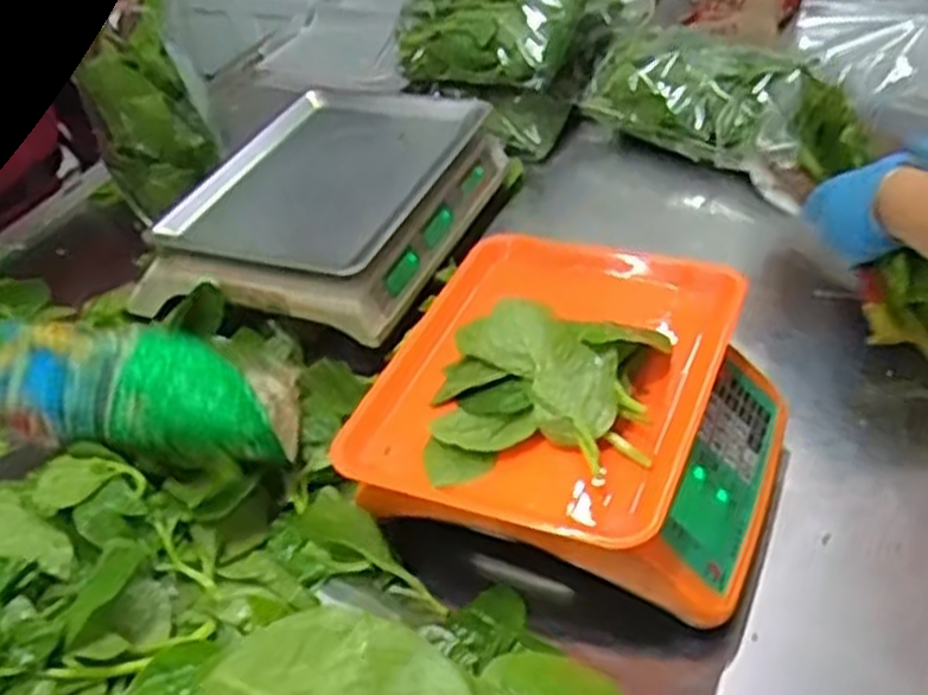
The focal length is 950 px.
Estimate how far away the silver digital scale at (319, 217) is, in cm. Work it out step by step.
Endpoints: (131, 310), (489, 108)
Physical span ≈ 43.0 cm
Span in the image = √((489 − 131)² + (310 − 108)²) = 411 px
Distance from the camera = focal length × physical span / span in the image = 950 × 43.0 / 411 = 99.4 cm
